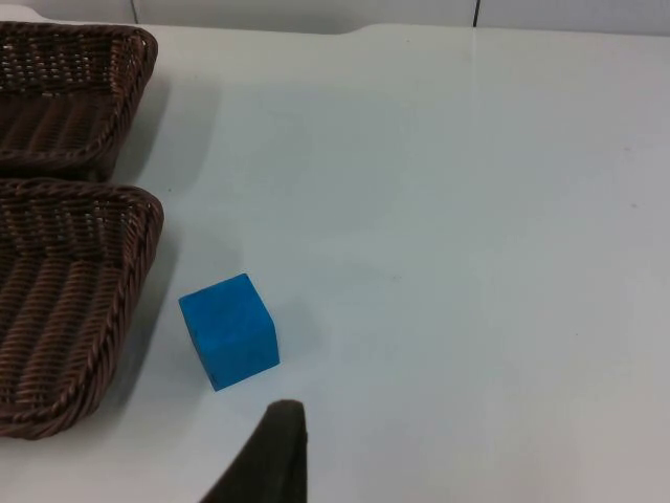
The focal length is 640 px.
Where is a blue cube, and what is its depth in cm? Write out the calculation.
Pixel: (226, 316)
Edges: (212, 285), (251, 374)
Size in the image = √((251 − 212)² + (374 − 285)²) = 97 px
Actual size ≈ 6.7 cm
Distance = focal length × actual size ÷ size in the image = 640 × 6.7 ÷ 97 = 44.2 cm
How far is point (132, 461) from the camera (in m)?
0.404
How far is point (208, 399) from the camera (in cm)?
43.1
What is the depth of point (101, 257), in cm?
49.0
